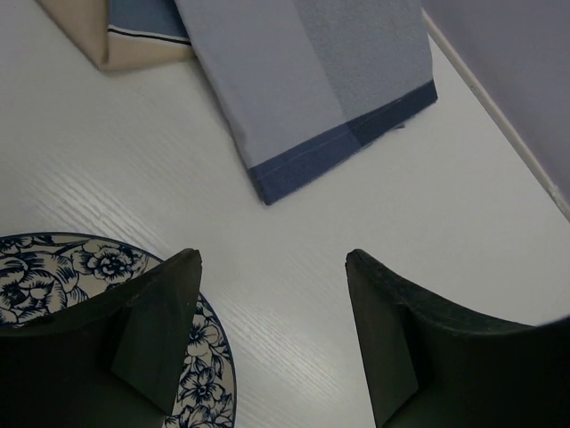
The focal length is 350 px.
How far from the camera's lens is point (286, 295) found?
28.0 centimetres

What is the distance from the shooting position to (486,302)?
384 mm

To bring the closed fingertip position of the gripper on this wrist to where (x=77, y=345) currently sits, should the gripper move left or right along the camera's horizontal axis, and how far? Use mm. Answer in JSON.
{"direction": "left", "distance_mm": 32}

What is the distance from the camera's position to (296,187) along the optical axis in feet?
0.951

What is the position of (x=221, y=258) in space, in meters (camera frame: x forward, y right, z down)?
(0.261, -0.050, 0.029)

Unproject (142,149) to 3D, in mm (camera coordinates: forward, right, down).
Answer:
(246, -102, -49)

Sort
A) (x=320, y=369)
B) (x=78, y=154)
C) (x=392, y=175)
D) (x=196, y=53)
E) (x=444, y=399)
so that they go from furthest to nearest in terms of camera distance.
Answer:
(x=392, y=175)
(x=320, y=369)
(x=196, y=53)
(x=78, y=154)
(x=444, y=399)

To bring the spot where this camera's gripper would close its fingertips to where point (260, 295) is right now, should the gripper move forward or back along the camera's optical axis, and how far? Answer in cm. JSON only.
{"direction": "forward", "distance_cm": 12.1}

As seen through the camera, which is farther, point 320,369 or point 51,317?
point 320,369

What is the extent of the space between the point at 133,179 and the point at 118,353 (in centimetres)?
18.6

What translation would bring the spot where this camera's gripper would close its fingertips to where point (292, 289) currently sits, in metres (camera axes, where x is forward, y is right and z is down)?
(0.134, 0.010, 0.041)

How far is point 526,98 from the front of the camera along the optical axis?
1.444 feet

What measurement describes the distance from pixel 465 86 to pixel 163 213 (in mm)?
391

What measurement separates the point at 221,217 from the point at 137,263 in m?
0.070

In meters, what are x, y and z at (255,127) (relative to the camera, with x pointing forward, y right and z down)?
(0.280, -0.026, -0.073)

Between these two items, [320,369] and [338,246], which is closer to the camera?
[320,369]

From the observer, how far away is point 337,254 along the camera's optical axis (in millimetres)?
306

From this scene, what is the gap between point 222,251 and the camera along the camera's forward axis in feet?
0.860

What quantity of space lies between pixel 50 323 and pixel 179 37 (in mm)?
245

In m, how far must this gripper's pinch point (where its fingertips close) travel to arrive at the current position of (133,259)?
0.114

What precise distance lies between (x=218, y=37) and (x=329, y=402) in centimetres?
30.7

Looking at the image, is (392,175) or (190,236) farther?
(392,175)

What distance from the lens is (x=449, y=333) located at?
58 millimetres

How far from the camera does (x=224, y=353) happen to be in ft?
0.765

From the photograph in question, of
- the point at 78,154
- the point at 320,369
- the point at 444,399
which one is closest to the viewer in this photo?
the point at 444,399

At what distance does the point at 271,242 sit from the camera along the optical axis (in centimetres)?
28.1
